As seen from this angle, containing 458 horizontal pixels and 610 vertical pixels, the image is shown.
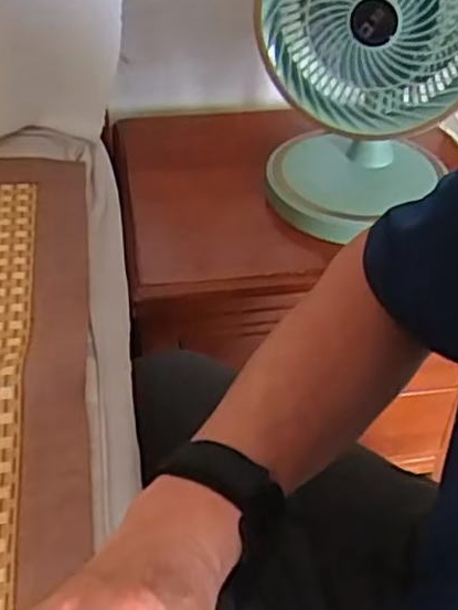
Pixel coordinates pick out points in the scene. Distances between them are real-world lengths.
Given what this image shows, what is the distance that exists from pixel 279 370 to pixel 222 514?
0.313ft

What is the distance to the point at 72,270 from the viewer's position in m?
0.64

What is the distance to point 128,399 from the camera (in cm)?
56.3

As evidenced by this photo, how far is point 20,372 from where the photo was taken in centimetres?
54.6

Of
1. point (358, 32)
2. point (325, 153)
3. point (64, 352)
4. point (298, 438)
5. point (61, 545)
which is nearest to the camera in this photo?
point (298, 438)

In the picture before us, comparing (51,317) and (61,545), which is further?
(51,317)

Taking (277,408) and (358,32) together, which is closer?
(277,408)

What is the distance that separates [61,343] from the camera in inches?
22.69

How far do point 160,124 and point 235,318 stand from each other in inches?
12.84

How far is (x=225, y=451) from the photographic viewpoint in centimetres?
41.0

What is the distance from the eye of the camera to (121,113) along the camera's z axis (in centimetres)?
103.2

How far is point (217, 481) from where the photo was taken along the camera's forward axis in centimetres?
39.9

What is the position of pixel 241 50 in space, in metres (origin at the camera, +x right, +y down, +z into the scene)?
(0.017, -0.352, 1.046)

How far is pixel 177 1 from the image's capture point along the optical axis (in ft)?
3.05

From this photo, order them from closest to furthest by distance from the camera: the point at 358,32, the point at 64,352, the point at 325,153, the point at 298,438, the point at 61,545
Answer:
the point at 298,438 < the point at 61,545 < the point at 64,352 < the point at 358,32 < the point at 325,153

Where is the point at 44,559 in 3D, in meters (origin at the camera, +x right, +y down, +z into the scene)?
(-0.108, 0.150, 0.454)

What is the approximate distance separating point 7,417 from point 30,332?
8.0 centimetres

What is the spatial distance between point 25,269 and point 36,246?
32mm

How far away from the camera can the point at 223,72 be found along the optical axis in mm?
1063

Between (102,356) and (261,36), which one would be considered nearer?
(102,356)

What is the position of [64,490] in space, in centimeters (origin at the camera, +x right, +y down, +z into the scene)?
(-10.4, 11.8, 48.9)

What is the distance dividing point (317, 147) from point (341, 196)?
6.6 centimetres

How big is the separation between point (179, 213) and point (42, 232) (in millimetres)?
253
